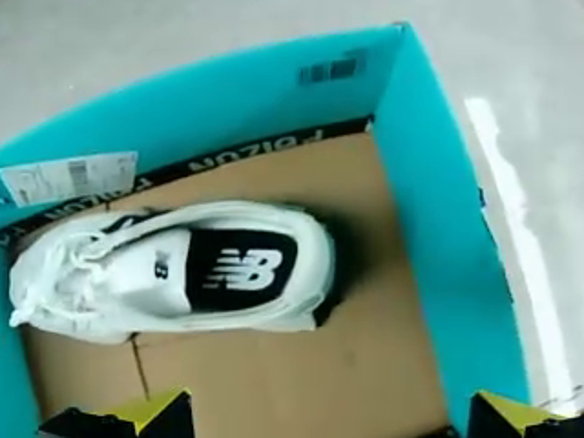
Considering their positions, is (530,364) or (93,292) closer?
(93,292)

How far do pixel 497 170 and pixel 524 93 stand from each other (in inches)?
13.84

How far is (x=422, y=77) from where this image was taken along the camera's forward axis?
195 millimetres

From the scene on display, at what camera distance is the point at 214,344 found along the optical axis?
1.012 feet

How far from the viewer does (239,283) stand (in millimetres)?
272

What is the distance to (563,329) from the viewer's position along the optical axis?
98.2cm

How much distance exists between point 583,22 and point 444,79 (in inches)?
35.59

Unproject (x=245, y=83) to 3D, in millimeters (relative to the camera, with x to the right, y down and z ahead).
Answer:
(-29, -81, 220)

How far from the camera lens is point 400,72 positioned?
0.224m

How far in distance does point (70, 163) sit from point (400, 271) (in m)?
0.271

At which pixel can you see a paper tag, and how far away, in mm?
[66,176], 259 mm

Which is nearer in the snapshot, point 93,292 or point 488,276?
point 488,276

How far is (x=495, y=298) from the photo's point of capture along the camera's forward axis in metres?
0.167

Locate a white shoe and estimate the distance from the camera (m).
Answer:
[177, 269], 0.234 m

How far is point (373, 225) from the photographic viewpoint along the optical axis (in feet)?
1.044

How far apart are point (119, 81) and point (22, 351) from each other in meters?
1.204

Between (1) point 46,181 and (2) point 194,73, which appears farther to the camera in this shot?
(1) point 46,181

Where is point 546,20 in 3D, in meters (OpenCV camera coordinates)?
(1.035, -0.886, 1.222)

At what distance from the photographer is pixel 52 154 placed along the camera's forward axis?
0.734ft
